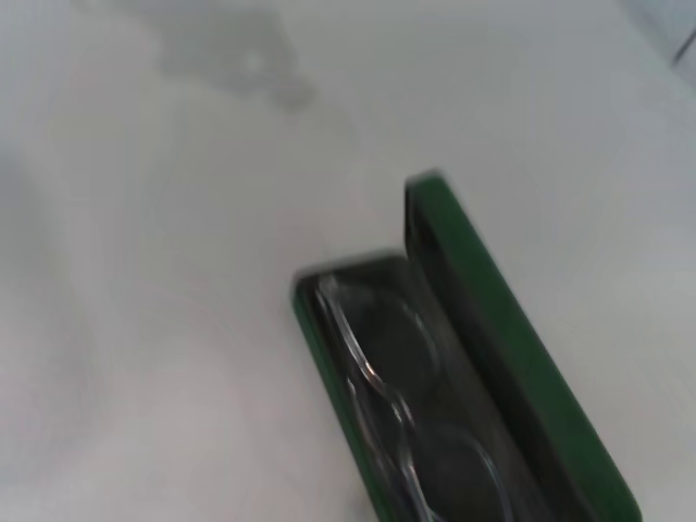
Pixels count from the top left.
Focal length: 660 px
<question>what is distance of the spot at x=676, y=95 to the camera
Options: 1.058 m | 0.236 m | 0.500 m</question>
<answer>0.500 m</answer>
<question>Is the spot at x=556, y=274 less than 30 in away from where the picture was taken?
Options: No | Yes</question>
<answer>Yes</answer>
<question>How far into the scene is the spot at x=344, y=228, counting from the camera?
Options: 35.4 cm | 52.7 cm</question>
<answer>35.4 cm</answer>
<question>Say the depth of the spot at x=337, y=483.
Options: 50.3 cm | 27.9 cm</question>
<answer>27.9 cm</answer>
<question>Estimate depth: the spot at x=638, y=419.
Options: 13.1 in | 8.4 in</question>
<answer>13.1 in</answer>
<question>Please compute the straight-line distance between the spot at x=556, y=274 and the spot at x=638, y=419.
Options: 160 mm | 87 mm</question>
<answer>87 mm</answer>
